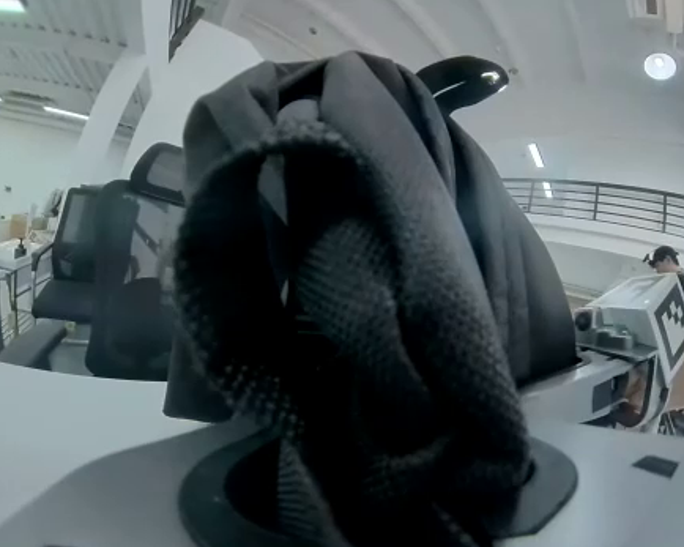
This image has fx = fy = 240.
> Where along the depth axis is point (158, 330), counting from the camera?
0.63 meters, roughly.
> Where along the depth axis is point (572, 229), counting from the camera?
2.86 meters, roughly.
> Where along the depth axis is point (585, 238), counting from the camera?
2.68 meters, roughly.
> Where along the depth axis is point (163, 182), counting from the camera?
0.62 meters, roughly.
> I'm wondering how far point (158, 330) is from point (163, 182).
Looks like 0.44 meters.
> What is the direct line distance between point (572, 229) and point (585, 238)?
0.27 meters
